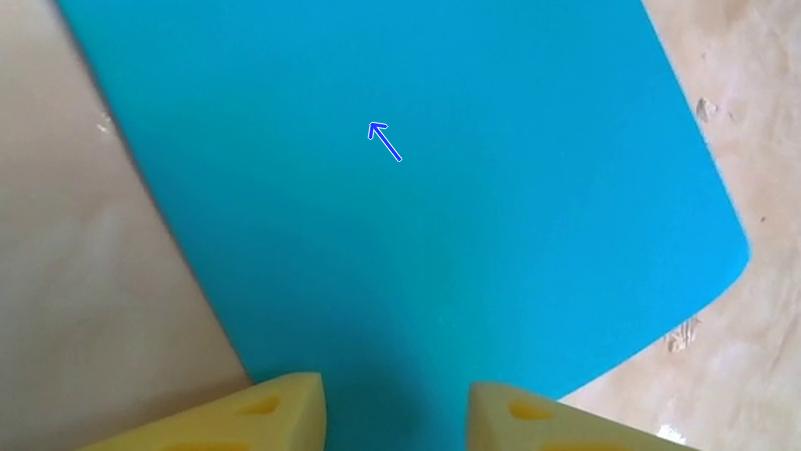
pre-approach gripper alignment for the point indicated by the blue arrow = left: 0 centimetres and up: 4 centimetres
